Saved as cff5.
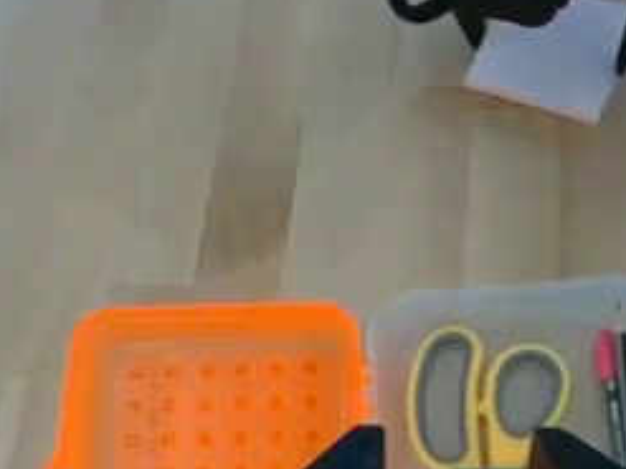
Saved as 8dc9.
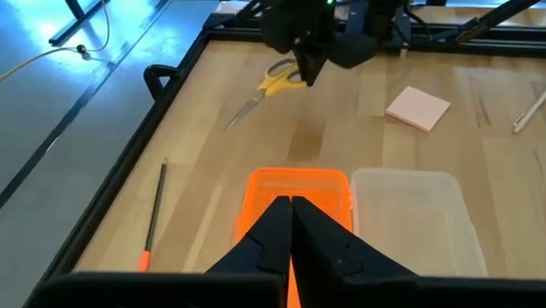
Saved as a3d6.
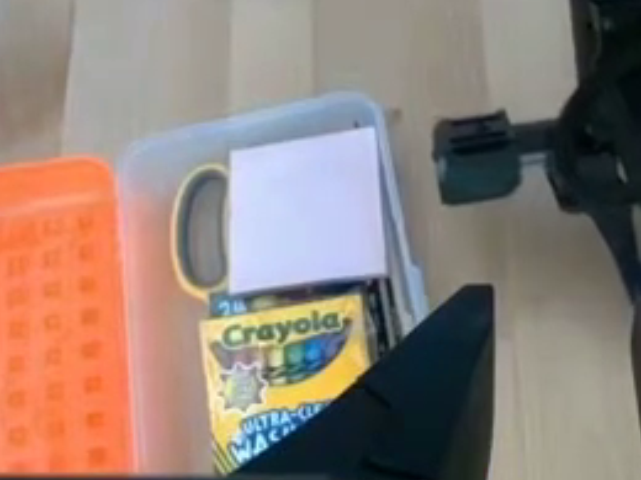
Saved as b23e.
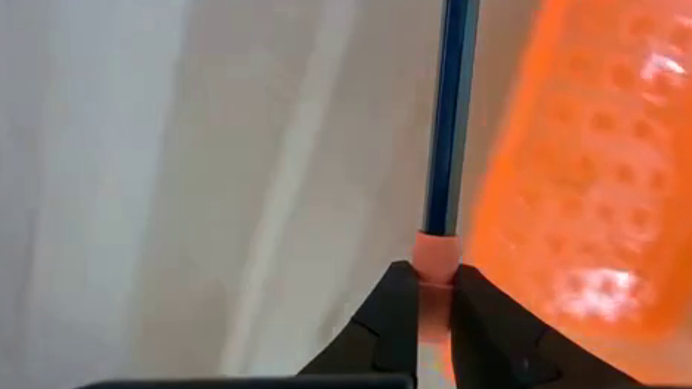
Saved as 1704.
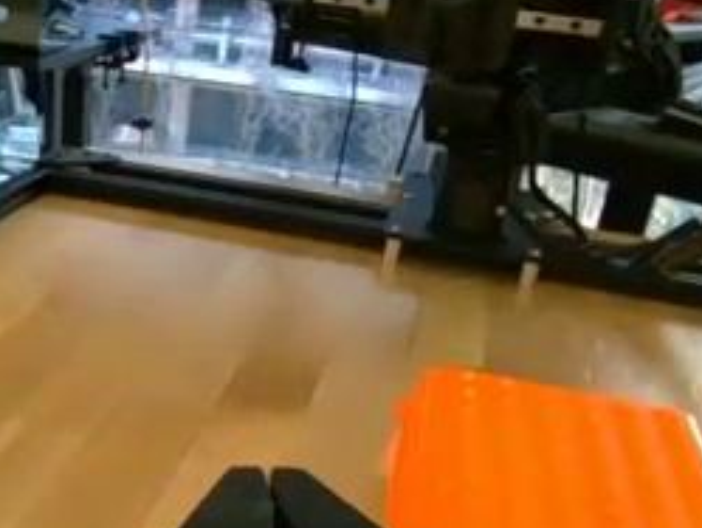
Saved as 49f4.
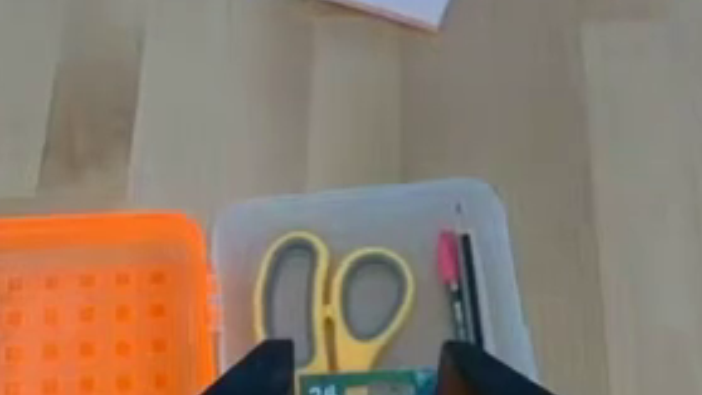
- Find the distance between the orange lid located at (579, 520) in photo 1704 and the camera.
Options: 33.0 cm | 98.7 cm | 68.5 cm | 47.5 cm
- 33.0 cm
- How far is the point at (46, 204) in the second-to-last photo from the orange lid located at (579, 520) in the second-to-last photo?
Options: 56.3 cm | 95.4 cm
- 56.3 cm
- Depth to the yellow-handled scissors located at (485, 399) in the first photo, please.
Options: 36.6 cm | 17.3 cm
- 36.6 cm
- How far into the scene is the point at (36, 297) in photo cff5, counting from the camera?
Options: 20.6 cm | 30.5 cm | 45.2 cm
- 45.2 cm
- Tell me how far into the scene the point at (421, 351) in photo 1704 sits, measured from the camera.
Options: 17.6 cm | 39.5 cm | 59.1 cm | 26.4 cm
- 59.1 cm
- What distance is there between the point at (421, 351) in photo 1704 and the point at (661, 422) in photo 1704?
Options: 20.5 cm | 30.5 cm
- 20.5 cm
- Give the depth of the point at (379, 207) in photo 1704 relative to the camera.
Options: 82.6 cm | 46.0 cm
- 82.6 cm
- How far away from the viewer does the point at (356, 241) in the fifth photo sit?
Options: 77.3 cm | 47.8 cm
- 77.3 cm
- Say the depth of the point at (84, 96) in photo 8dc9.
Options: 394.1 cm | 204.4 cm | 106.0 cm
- 204.4 cm
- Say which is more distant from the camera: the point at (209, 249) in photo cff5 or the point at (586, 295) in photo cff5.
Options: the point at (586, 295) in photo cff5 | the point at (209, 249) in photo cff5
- the point at (209, 249) in photo cff5
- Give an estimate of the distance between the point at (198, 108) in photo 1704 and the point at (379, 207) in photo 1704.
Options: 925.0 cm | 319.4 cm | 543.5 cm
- 319.4 cm
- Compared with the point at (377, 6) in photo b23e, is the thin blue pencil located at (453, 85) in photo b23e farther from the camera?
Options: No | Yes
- No
